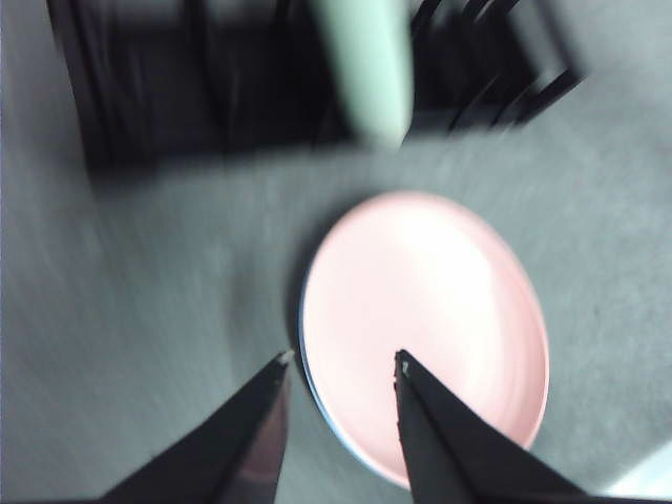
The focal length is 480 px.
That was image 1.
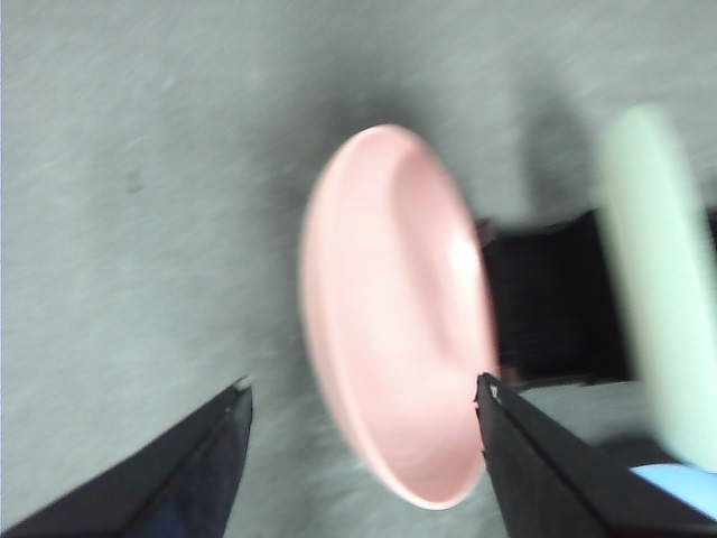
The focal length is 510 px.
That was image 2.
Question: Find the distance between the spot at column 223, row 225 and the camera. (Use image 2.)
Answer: approximately 14.7 inches

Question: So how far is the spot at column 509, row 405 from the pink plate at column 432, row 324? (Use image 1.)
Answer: approximately 3.3 inches

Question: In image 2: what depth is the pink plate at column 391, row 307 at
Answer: approximately 11.8 inches

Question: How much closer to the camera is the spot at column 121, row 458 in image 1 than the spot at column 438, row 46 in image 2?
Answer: 5.8 inches

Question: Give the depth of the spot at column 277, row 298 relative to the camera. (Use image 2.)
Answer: approximately 14.4 inches

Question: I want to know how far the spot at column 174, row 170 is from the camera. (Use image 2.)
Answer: approximately 14.9 inches

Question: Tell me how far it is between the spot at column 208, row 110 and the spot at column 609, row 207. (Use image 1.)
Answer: approximately 16.3 inches

